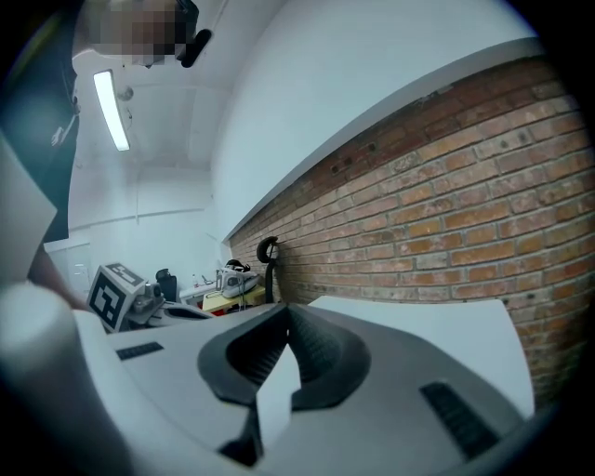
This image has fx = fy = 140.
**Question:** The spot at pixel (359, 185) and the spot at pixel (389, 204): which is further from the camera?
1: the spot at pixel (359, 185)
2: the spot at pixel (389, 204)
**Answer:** 1: the spot at pixel (359, 185)

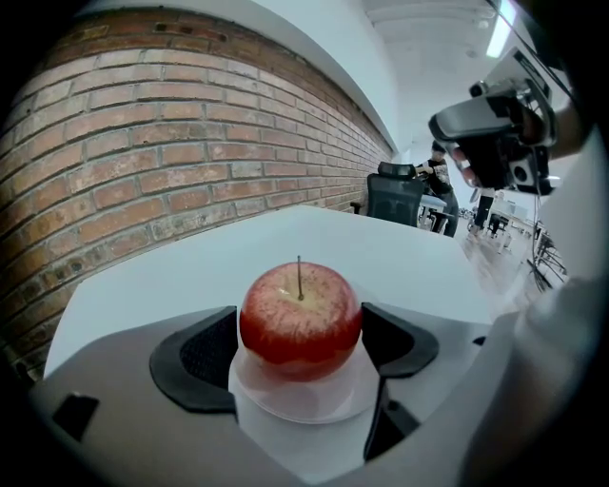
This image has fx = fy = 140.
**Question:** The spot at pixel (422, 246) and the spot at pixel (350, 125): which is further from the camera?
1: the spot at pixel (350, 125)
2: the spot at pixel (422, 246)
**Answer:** 1: the spot at pixel (350, 125)

